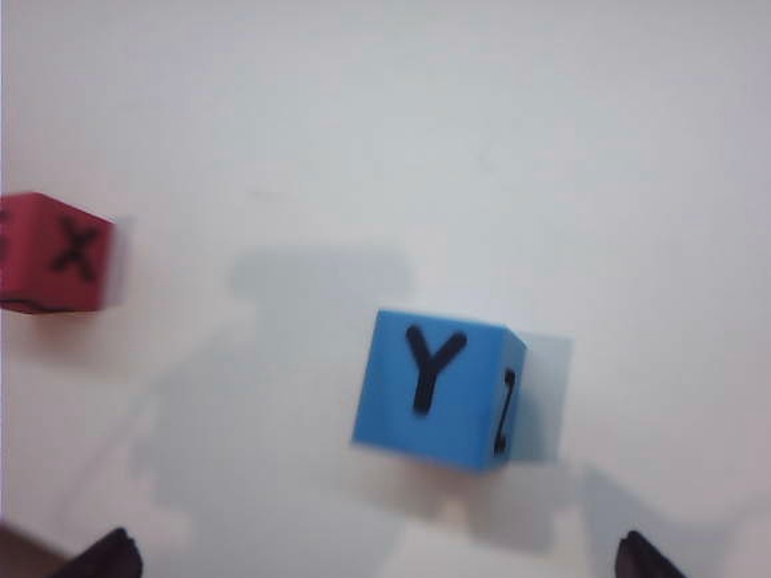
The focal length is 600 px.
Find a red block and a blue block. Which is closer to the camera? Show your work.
Red block: pixel (53, 252), depth ≈ 30.8 cm
Blue block: pixel (440, 386), depth ≈ 21.6 cm
Compare the depths: 21.6 < 30.8
Answer: blue block
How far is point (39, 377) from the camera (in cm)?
33.6
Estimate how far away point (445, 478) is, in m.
0.261
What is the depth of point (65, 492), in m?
0.314
